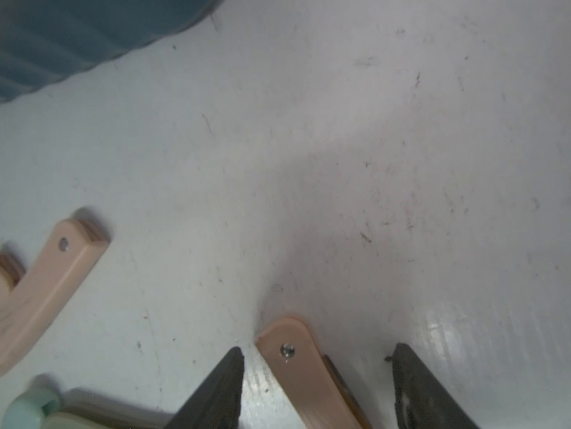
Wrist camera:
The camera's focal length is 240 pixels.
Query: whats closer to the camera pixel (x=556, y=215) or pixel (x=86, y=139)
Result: Closer: pixel (x=556, y=215)
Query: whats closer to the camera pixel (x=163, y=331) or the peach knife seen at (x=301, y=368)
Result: Closer: the peach knife seen at (x=301, y=368)
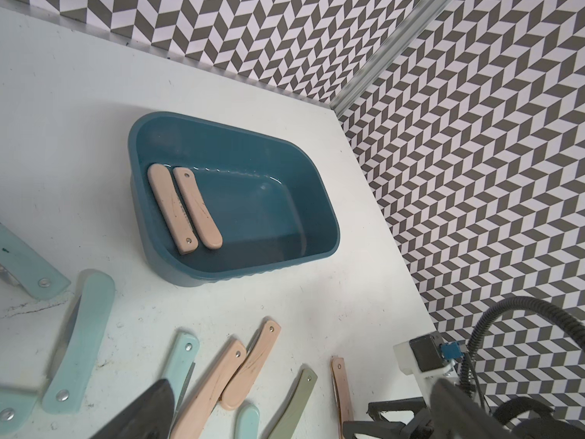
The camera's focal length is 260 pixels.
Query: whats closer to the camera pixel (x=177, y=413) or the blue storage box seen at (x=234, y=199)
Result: Closer: pixel (x=177, y=413)
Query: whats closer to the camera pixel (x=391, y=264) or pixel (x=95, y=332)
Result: Closer: pixel (x=95, y=332)
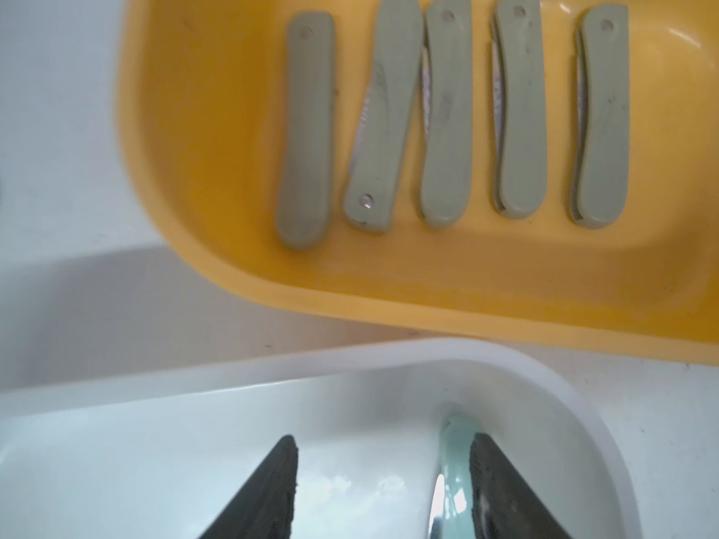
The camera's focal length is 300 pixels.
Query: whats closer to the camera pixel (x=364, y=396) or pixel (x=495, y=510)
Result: Closer: pixel (x=495, y=510)
